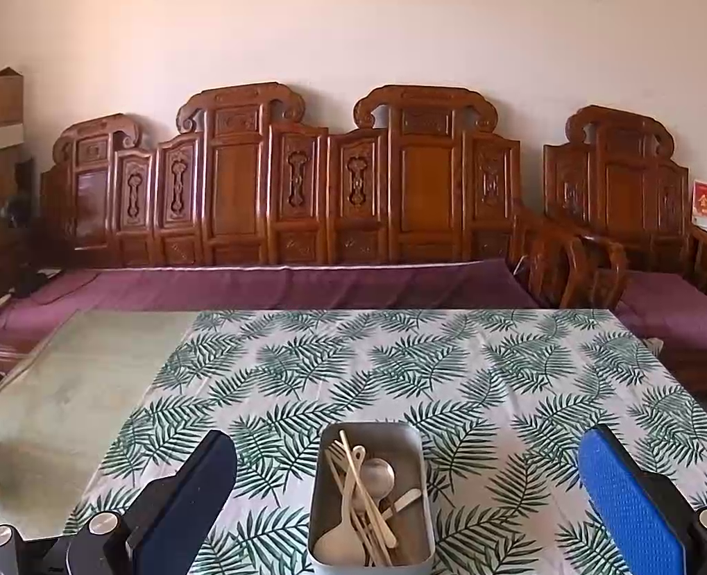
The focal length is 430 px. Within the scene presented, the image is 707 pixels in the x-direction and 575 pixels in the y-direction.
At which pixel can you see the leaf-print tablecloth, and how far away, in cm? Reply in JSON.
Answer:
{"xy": [479, 395], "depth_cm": 63.3}

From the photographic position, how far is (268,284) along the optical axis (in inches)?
53.76

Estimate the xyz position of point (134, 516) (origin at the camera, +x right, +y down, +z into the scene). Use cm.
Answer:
(-4.9, 4.8, 7.4)

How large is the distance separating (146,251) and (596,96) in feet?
6.22

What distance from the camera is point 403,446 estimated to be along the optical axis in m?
0.52

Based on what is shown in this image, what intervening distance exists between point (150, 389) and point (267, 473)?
30.2 centimetres

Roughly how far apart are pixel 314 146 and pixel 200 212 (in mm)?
502

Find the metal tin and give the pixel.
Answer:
(371, 561)

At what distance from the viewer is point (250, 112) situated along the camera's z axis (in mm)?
1476

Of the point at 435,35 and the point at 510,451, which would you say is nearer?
the point at 510,451

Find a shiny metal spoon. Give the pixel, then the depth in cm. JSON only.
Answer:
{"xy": [379, 473], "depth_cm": 45.7}

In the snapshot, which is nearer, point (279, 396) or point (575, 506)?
point (575, 506)

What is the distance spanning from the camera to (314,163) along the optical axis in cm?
150.4

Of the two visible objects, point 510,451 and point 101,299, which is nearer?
point 510,451

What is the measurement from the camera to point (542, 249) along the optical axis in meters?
1.18

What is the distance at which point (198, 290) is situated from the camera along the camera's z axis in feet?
4.39

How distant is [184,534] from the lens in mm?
82

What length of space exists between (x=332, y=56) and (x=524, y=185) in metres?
0.88

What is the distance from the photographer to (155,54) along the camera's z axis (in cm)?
143.5

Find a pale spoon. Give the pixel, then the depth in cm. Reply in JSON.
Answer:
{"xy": [339, 536], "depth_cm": 37.6}

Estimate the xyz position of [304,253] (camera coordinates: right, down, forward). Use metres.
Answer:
(-0.181, -0.125, 1.549)
